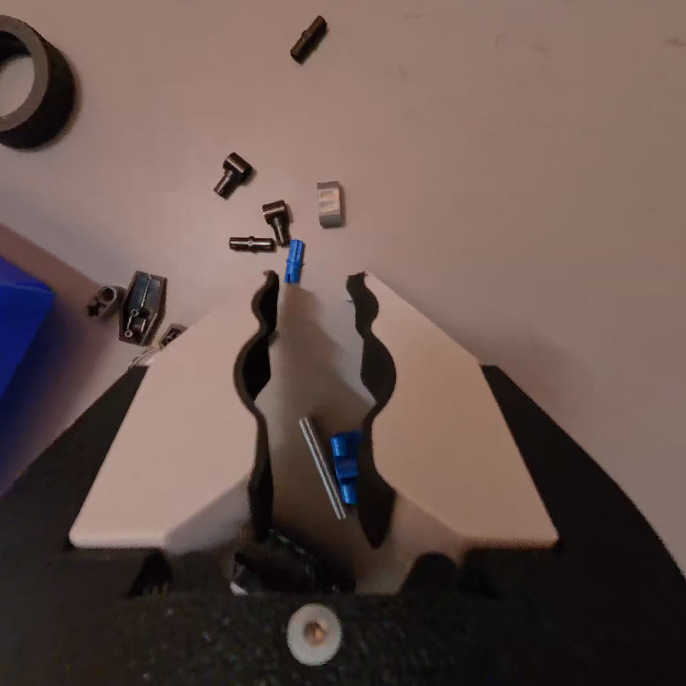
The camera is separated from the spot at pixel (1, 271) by 13.6 cm.
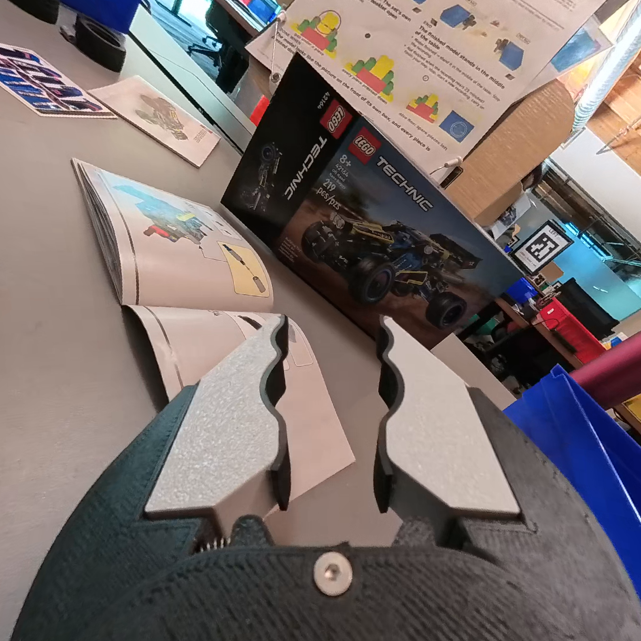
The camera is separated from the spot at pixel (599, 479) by 19.2 cm.
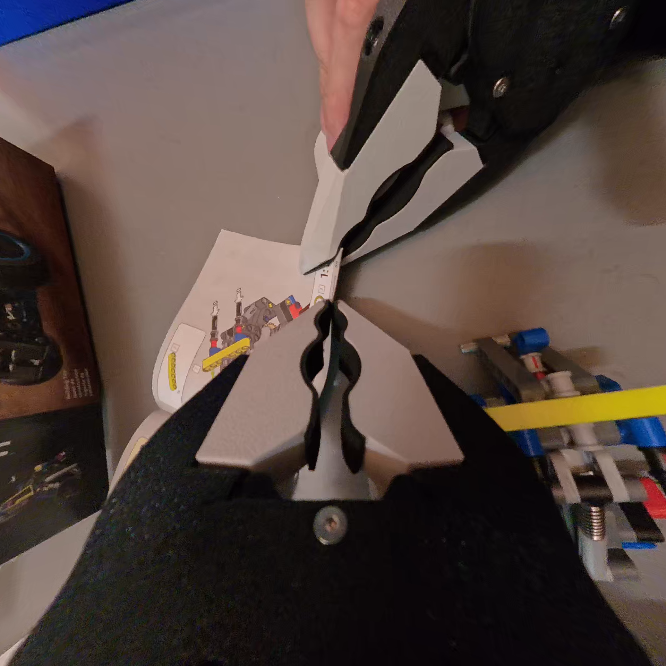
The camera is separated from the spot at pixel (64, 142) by 22.4 cm.
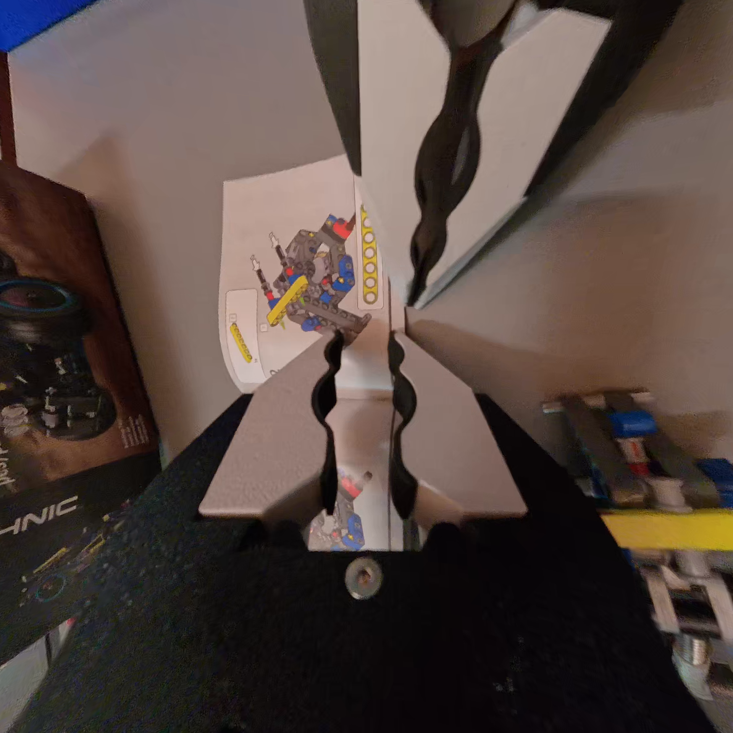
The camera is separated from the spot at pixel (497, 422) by 8.6 cm.
